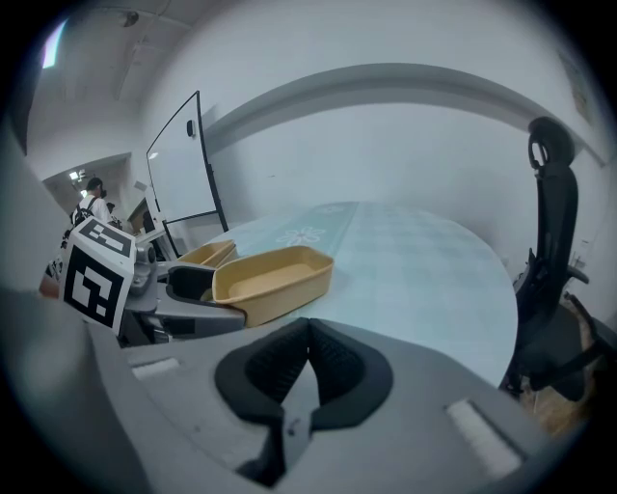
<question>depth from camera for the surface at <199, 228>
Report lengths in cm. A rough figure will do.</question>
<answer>159 cm</answer>
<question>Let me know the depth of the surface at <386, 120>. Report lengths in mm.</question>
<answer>603 mm</answer>
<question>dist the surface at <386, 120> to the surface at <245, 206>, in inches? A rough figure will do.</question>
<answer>47 in</answer>
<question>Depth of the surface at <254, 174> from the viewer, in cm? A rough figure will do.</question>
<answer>102 cm</answer>
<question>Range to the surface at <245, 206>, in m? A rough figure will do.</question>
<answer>1.19 m</answer>
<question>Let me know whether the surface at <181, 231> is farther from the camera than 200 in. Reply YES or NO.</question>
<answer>NO</answer>
